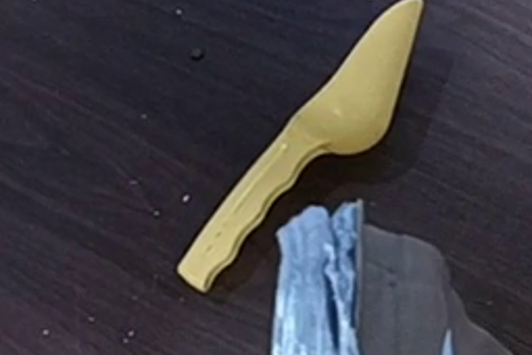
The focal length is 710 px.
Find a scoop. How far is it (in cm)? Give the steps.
Position in the image: (343, 120)
Edges: (196, 290), (415, 37)
Apparent size = √((415 − 196)² + (290 − 37)²) = 335 px
Physical size ≈ 20.7 cm
Depth = focal length × physical size / apparent size = 710 × 20.7 / 335 = 43.9 cm
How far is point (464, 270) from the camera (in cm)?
42.7
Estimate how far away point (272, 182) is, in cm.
42.1
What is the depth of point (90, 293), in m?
0.42
